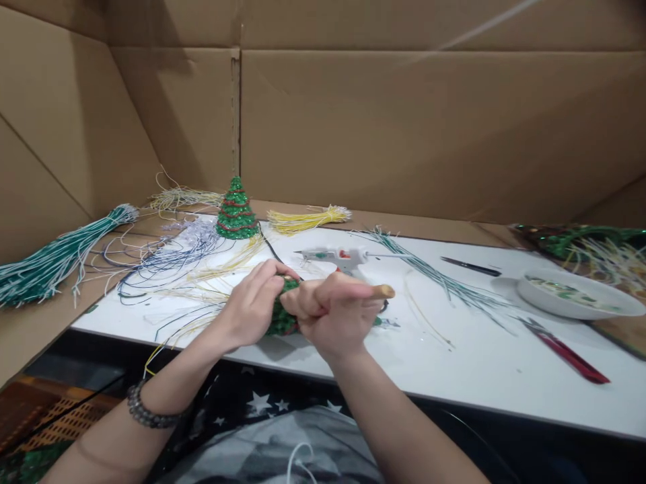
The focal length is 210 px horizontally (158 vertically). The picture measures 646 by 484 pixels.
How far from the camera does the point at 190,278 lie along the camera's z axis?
312 millimetres

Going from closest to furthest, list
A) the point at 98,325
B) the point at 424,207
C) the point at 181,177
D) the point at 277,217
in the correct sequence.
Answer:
1. the point at 98,325
2. the point at 277,217
3. the point at 181,177
4. the point at 424,207

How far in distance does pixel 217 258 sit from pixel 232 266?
0.129 ft

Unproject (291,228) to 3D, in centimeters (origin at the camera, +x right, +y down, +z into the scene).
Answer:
(-7.7, -4.6, 52.8)

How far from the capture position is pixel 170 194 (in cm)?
55.4

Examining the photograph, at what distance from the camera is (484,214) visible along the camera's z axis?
0.81 metres

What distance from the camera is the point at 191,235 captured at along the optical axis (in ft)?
1.35

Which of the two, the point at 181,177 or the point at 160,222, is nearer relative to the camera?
the point at 160,222

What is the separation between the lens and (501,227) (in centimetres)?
79.5

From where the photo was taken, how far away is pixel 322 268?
1.381ft

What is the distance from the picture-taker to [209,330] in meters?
0.19

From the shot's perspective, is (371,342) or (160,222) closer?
(371,342)

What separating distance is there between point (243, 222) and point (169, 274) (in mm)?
203

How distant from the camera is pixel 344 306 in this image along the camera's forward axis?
152 mm

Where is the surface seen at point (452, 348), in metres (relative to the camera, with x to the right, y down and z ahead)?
(0.158, 0.182, 0.338)

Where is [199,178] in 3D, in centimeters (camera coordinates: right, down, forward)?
(-38.3, -27.1, 60.1)

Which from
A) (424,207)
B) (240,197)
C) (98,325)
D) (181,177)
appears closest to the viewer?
(98,325)

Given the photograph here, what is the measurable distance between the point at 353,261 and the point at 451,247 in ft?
1.20

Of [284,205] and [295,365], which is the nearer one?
[295,365]

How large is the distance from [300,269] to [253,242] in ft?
0.45

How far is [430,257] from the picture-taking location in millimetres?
551

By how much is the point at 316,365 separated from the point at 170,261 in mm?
302

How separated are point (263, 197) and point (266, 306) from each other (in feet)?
1.83
